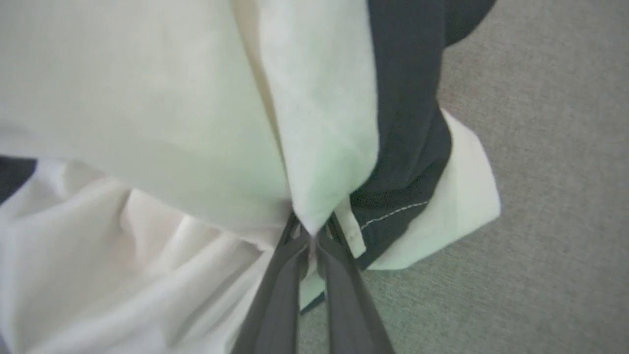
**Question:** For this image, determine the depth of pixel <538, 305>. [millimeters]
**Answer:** The depth is 109 millimeters.

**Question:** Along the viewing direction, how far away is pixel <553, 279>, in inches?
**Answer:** Depth: 4.4 inches.

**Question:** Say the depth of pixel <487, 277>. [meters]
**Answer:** Looks like 0.111 meters.

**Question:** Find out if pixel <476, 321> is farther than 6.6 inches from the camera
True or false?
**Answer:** false

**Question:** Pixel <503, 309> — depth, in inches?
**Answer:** About 4.3 inches from the camera.

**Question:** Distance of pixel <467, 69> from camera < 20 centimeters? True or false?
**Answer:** true

